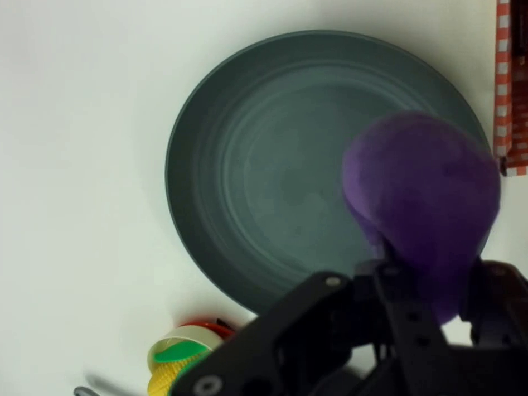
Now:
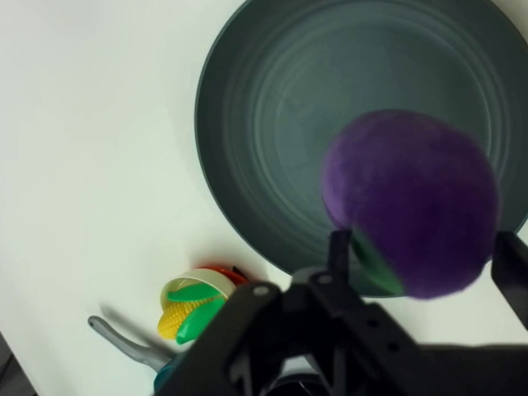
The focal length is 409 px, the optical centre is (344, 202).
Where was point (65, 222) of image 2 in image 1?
[43, 297]
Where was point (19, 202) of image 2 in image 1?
out of view
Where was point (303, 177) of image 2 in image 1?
[276, 227]
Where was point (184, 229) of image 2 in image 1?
[165, 289]
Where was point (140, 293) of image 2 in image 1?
[126, 357]
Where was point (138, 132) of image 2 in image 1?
[110, 202]
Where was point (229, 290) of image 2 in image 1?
[216, 343]
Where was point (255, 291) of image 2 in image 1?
on the gripper
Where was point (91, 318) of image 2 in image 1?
[77, 390]
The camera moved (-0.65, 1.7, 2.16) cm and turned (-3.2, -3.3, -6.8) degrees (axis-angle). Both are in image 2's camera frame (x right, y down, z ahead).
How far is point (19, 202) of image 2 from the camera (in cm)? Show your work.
Same point in image 1: out of view, so can't triangulate
Estimated depth: about 42.8 cm
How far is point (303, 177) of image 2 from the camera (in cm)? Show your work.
Same point in image 1: (276, 227)
Lens distortion: small
Without the rotation = (276, 227) rotated by (3.2, 3.3, 6.8) degrees = (299, 197)
Parallax in y = 197 - 177 = 20 px
Pixels from centre = 197 - 202 = -5 px
Depth = (focal length * move down - pixels from centre * move ahead) / parallax = (409 * 1.7 - (-5) * 2.16) / 20 = (695.3 - (-10.8)) / 20 = 706.1 / 20 = 35.3 cm
